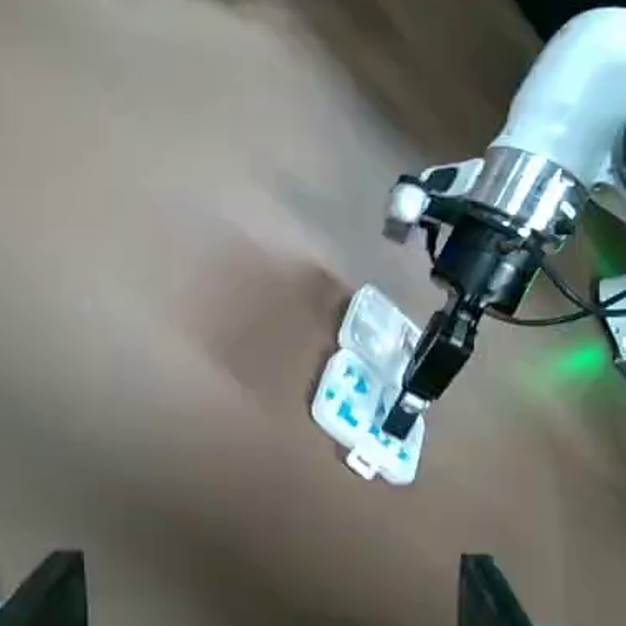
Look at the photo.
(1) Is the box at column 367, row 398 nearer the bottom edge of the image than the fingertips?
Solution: No
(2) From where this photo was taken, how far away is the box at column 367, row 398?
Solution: 52.7 cm
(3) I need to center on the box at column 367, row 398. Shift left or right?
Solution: Right
